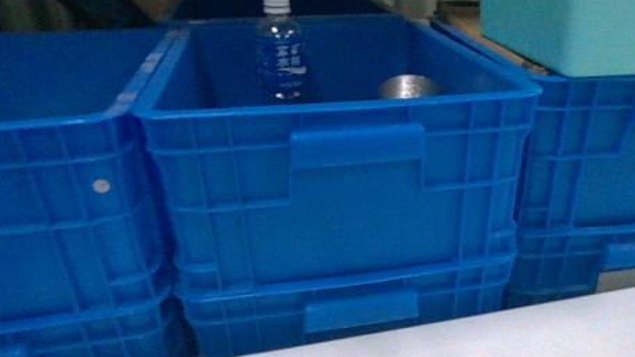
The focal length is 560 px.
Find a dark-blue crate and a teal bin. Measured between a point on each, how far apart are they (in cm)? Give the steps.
Dark-blue crate: pixel (343, 183), depth ≈ 44.8 cm
Teal bin: pixel (590, 10), depth ≈ 46.1 cm
Difference across the image ≈ 24.8 cm
Depth difference = 46.1 - 44.8 = 1.3 cm
Distance = √(difference across the image² + depth difference²) = √(24.8² + 1.3²) = 24.8 cm
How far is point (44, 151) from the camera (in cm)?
37.3
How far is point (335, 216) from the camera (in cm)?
46.2
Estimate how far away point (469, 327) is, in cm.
52.0
